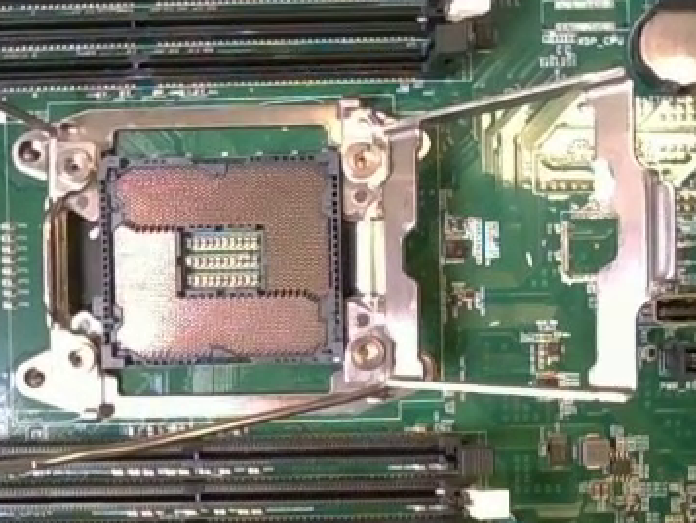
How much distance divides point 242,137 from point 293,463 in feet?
0.268

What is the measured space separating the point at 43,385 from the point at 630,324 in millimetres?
136

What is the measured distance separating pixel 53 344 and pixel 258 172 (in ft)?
0.214

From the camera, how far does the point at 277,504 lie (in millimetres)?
184

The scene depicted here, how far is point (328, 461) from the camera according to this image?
18.5cm

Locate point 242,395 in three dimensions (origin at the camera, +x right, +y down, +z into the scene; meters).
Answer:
(-0.026, 0.033, 0.186)

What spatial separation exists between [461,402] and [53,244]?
0.351 ft

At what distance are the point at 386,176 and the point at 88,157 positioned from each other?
72 millimetres

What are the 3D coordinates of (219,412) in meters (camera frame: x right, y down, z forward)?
(-0.032, 0.037, 0.186)

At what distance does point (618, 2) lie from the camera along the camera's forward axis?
198 mm

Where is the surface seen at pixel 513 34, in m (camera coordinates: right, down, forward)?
(0.041, -0.056, 0.197)

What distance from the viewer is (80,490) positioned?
0.183m

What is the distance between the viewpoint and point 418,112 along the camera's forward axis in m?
0.195

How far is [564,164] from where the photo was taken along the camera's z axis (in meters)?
0.195

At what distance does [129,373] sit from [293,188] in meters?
0.061

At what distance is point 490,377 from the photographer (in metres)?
0.191

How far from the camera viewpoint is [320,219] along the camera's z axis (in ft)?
0.623

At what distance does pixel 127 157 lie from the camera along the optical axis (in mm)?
190
